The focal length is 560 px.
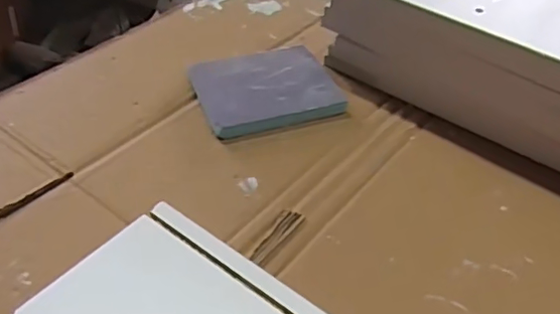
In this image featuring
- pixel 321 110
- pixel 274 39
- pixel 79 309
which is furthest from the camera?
pixel 274 39

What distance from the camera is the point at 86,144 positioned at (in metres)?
0.462

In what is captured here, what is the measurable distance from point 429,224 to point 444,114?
134 millimetres

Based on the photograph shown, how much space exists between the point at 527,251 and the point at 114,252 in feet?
0.931

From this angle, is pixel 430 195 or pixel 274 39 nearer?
pixel 430 195

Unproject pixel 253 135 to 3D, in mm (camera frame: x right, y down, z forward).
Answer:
(-23, -18, 476)

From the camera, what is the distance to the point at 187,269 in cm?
35.2

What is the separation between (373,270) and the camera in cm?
37.6

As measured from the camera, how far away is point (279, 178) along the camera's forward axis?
44.1 centimetres

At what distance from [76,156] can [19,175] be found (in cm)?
4.4

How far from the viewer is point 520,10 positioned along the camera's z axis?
445 mm

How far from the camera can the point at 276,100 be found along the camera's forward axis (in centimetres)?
49.5

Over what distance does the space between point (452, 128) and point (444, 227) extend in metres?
0.124

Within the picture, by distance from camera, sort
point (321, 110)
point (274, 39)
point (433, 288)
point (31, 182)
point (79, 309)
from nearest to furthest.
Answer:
point (79, 309)
point (433, 288)
point (31, 182)
point (321, 110)
point (274, 39)

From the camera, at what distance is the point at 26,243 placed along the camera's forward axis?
385mm

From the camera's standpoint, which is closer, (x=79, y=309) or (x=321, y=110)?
(x=79, y=309)

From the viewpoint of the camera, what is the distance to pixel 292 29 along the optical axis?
2.003 feet

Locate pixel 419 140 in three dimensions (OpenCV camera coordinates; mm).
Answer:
(120, -14, 485)

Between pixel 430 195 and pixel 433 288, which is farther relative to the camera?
pixel 430 195

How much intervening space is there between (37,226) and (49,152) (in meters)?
0.079

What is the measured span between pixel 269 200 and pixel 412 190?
11.1cm

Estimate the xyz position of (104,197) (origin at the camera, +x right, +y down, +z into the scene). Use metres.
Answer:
(-0.131, 0.030, 0.418)

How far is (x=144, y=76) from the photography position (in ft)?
1.744
